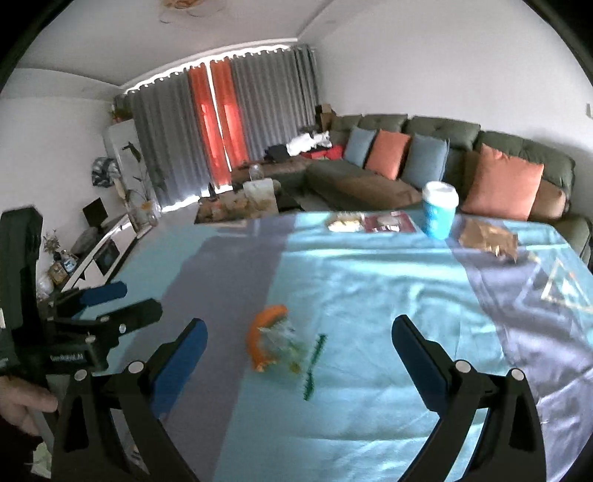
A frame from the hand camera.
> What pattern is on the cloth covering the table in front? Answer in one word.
Striped
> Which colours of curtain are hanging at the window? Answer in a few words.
Grey and orange
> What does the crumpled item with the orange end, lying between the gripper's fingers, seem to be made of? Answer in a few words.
Partly clear plastic
> Tell me how much more distant the green sofa at x=458, y=165 is than the green serrated strip at x=317, y=350.
90.7 cm
